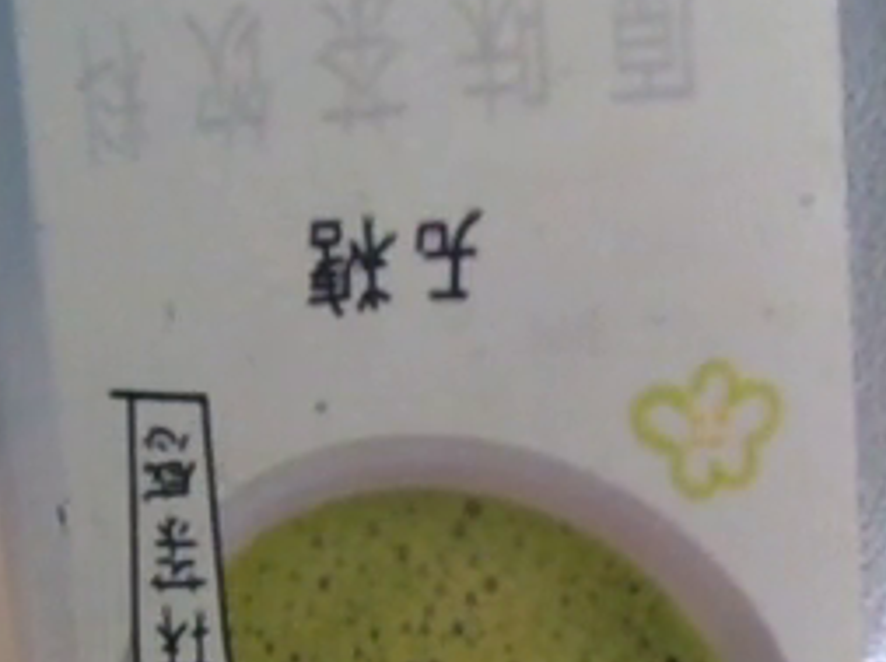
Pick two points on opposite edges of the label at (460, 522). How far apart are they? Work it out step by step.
Real span: about 3.3 cm
Edges: (70, 544), (853, 501)
Span in pixels = sqrt((853 - 70)^2 + (544 - 501)^2) = 784 px
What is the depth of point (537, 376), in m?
0.05
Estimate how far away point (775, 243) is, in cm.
5.1
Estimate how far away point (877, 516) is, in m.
0.05
